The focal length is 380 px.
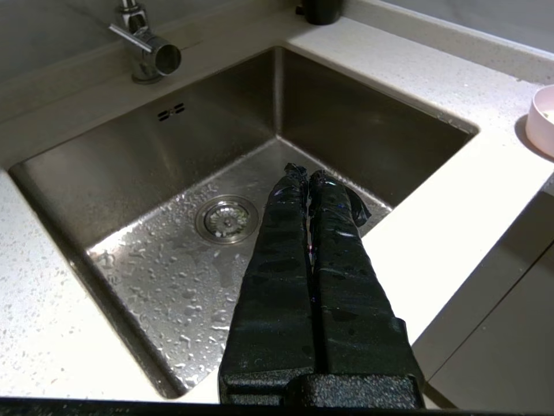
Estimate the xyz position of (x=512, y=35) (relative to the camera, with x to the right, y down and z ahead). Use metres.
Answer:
(0.363, -0.265, 0.584)

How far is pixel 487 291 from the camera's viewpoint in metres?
0.673

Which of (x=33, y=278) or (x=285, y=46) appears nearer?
(x=33, y=278)

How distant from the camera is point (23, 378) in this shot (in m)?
0.300

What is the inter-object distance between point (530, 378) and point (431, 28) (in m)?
0.672

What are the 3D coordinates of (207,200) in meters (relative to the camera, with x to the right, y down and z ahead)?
(-0.134, -0.015, 0.728)

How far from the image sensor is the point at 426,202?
1.388 feet

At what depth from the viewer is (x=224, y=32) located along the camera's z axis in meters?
0.735

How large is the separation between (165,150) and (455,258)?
499 millimetres

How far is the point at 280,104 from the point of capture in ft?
2.525

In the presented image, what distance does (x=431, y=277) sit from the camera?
1.179 feet

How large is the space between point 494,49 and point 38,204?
737 mm

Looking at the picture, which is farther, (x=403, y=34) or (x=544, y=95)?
(x=403, y=34)

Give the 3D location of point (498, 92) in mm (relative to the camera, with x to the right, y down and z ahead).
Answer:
(336, -175, 573)

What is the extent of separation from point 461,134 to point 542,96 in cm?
11.4

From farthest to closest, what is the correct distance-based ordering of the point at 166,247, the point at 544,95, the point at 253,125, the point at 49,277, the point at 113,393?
the point at 253,125 > the point at 166,247 > the point at 544,95 > the point at 49,277 > the point at 113,393

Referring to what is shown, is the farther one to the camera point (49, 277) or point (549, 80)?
point (549, 80)

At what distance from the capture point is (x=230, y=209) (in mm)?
716

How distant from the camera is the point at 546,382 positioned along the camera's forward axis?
2.281ft

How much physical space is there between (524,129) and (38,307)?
2.021 ft

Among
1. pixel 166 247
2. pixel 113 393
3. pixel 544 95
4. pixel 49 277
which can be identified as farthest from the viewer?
pixel 166 247

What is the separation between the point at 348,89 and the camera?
0.630 meters

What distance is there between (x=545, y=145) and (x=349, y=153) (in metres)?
0.308
